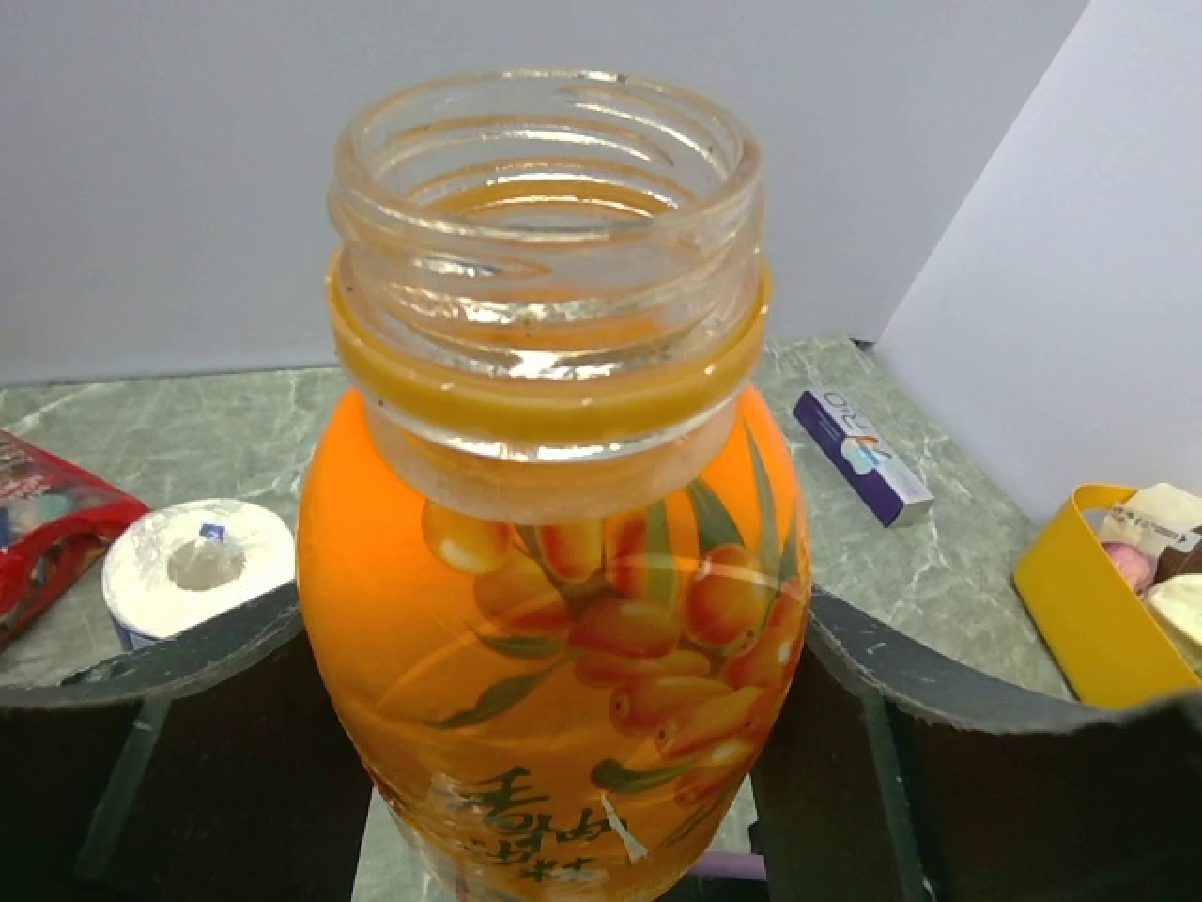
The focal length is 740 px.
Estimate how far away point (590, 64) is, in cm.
64.0
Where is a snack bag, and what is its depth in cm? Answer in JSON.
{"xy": [61, 515], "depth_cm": 49.5}
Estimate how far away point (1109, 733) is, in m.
0.04
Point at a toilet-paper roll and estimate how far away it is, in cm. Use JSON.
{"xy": [194, 559], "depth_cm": 43.0}
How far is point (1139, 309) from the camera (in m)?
0.78
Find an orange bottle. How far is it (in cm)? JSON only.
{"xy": [553, 564], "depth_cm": 6.3}
